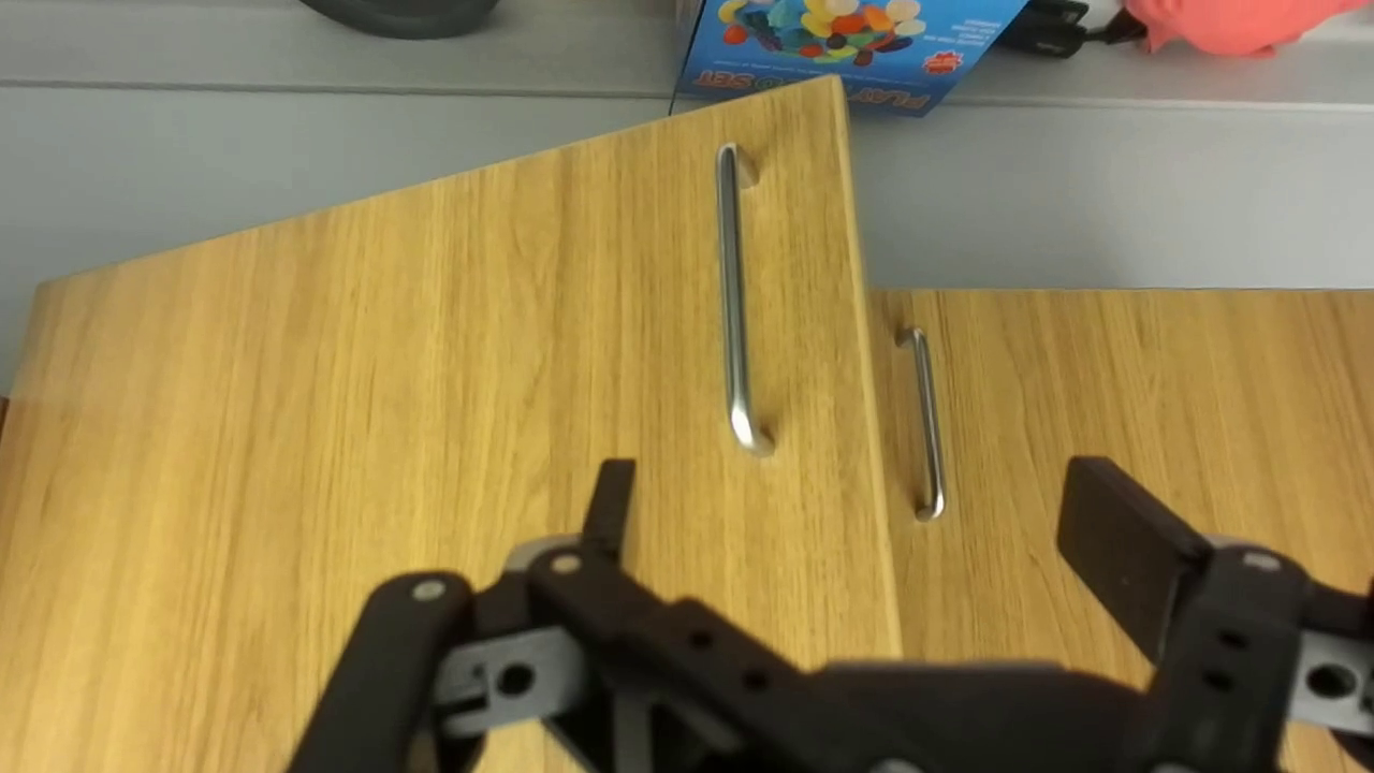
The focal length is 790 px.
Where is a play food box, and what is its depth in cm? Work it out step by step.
Position in the image: (899, 46)
Edge pixels: (685, 57), (978, 57)
Apparent size = 978 − 685 = 293 px
Actual size ≈ 28.2 cm
Depth = focal length × actual size / apparent size = 790 × 28.2 / 293 = 76.0 cm
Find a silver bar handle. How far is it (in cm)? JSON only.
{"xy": [736, 175], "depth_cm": 29.2}
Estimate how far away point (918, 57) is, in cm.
75.8
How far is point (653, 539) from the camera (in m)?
0.275
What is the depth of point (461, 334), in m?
0.334
